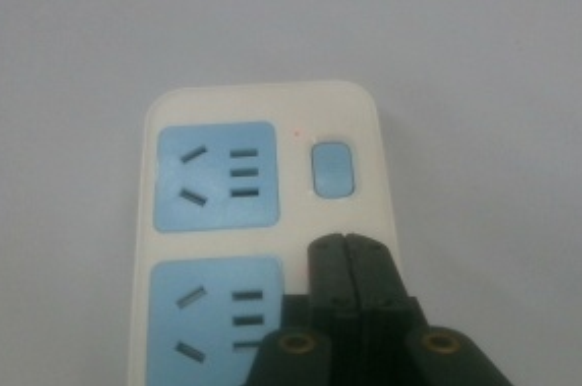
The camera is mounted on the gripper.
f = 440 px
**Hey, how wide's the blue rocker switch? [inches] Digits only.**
0.5

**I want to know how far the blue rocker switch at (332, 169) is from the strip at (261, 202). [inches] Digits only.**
0.9

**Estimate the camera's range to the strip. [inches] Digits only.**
4.8

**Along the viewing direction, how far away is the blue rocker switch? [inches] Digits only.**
5.0

